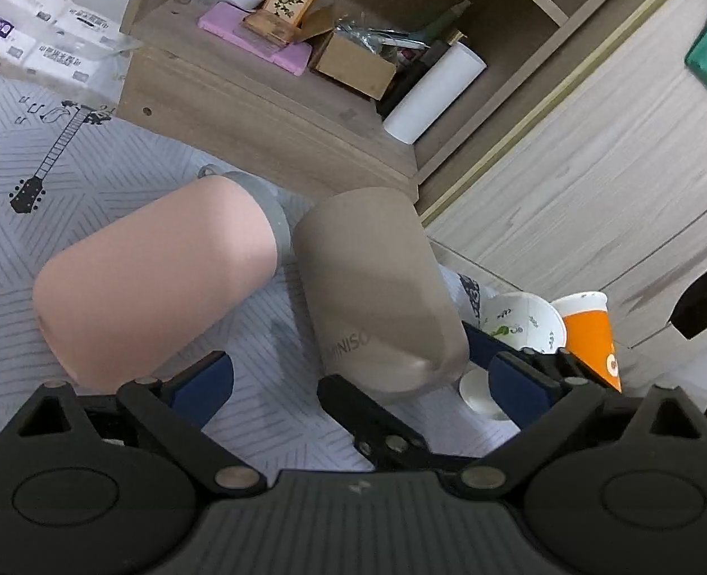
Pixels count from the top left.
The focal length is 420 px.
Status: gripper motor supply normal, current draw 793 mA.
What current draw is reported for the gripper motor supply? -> The reported current draw is 793 mA.
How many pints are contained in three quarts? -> Six pints
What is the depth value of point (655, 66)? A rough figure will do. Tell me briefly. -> Somewhere near 34 centimetres.
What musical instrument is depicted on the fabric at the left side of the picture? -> A guitar
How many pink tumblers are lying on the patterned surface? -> One
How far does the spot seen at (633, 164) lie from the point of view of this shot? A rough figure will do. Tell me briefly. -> Roughly 46 centimetres from the viewpoint.
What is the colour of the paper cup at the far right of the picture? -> The paper cup is orange and white.
